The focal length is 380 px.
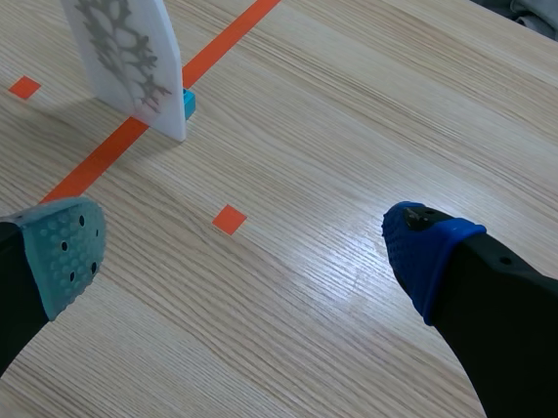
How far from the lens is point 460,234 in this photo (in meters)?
0.088

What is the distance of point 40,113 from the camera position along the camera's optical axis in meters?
0.325

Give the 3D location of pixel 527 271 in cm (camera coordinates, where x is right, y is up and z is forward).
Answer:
(4.9, -1.3, 7.5)

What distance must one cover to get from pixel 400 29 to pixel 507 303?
425mm

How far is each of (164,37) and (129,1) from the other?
0.027 meters

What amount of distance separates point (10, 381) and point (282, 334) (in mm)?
178

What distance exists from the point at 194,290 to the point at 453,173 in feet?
0.830

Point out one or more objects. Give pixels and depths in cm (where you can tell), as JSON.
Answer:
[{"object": "panel", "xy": [121, 47], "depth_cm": 26.0}, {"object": "teal block", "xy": [189, 103]}]

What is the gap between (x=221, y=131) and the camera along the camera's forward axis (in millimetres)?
340

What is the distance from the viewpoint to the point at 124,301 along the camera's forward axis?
10.65 inches

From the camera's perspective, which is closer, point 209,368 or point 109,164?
point 209,368

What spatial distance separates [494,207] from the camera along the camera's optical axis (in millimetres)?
343

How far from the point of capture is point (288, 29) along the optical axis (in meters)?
0.404

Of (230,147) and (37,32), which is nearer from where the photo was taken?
(230,147)

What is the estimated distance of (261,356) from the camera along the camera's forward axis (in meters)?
0.267

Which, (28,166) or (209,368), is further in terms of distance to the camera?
(28,166)

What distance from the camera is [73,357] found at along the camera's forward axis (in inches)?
9.89

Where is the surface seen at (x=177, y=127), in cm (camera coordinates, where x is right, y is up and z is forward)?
(-8.4, 6.7, 31.5)
